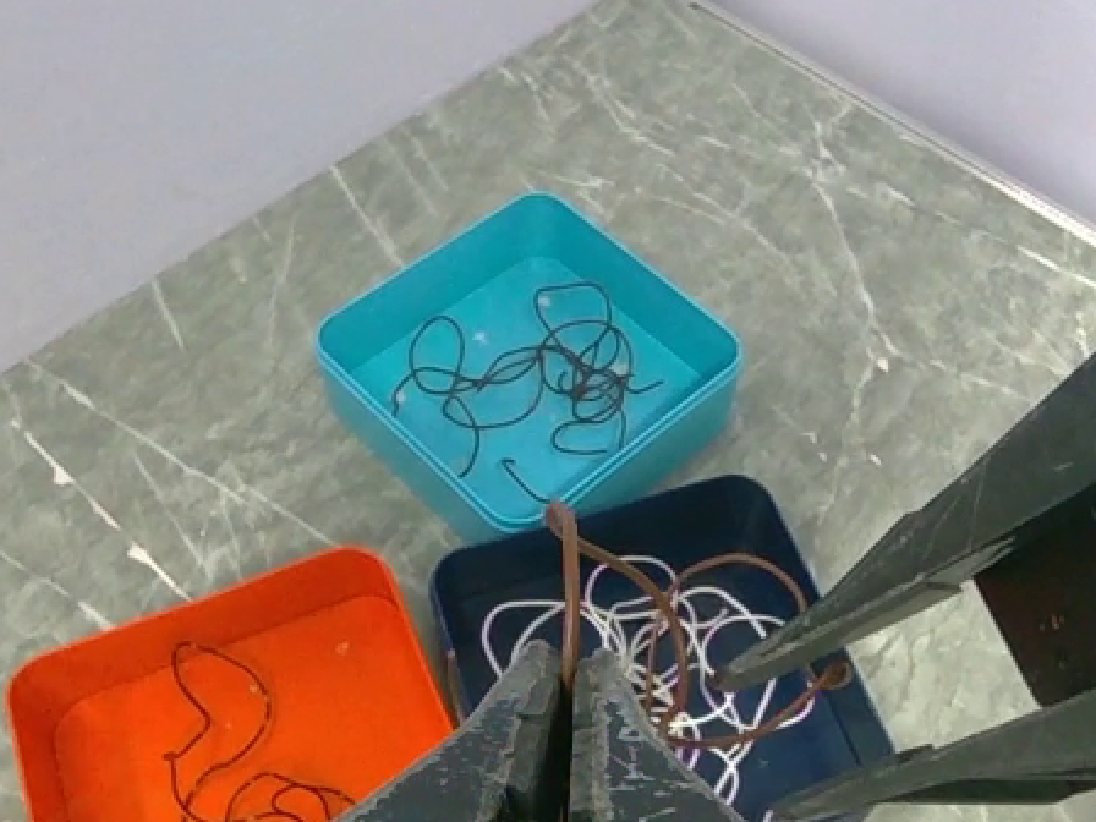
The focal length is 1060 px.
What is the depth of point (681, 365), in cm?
66.1
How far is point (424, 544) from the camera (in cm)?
59.4
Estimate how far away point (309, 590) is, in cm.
54.5
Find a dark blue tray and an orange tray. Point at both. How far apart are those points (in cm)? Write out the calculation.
Dark blue tray: pixel (708, 519), depth ≈ 57.4 cm
Orange tray: pixel (233, 715), depth ≈ 53.7 cm
Offset across the image ≈ 26.4 cm
Depth offset = 57.4 − 53.7 = 3.7 cm
Total distance = √(offset across the image² + depth offset²) = √(26.4² + 3.7²) = 26.7 cm
